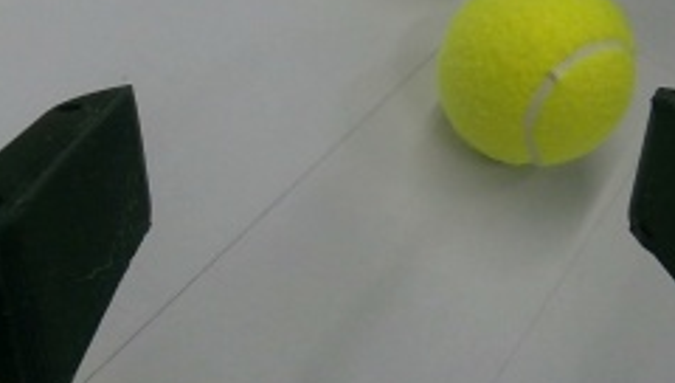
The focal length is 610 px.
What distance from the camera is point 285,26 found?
0.842 feet

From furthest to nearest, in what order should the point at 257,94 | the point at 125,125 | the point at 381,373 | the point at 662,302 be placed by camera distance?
the point at 257,94, the point at 662,302, the point at 381,373, the point at 125,125

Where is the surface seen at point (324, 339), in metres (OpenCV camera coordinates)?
(-0.004, 0.046, 0.190)

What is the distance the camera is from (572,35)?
181mm

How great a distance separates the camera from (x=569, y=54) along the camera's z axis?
18.1 cm

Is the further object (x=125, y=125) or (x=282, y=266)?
(x=282, y=266)

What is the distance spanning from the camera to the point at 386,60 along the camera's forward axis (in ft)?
0.828

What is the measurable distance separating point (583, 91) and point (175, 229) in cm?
13.7

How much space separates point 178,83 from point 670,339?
0.197 meters

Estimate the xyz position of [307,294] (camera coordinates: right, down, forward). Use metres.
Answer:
(-0.009, 0.033, 0.197)

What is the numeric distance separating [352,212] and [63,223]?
143 millimetres

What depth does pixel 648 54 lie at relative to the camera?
271mm

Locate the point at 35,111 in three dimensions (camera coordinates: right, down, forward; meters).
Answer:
(-0.109, -0.029, 0.222)

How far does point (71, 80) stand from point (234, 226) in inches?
3.48

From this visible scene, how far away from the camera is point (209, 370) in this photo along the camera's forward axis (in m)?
0.182

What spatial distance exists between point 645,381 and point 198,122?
0.576 ft

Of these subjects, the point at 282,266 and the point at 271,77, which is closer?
the point at 282,266

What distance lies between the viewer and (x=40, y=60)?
234 mm

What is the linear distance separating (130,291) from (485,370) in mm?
113

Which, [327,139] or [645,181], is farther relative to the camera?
[327,139]

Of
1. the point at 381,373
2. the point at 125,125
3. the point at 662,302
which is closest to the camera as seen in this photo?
the point at 125,125

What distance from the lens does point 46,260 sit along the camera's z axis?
73 mm

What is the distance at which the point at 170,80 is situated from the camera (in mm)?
236
